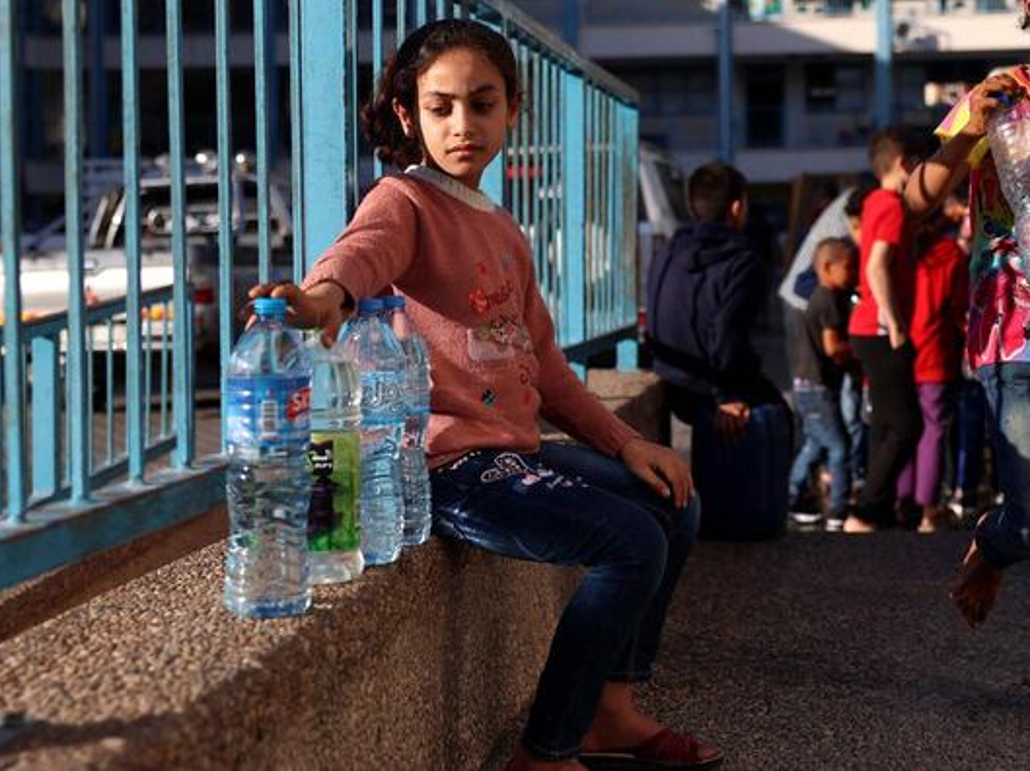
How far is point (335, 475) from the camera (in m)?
2.896
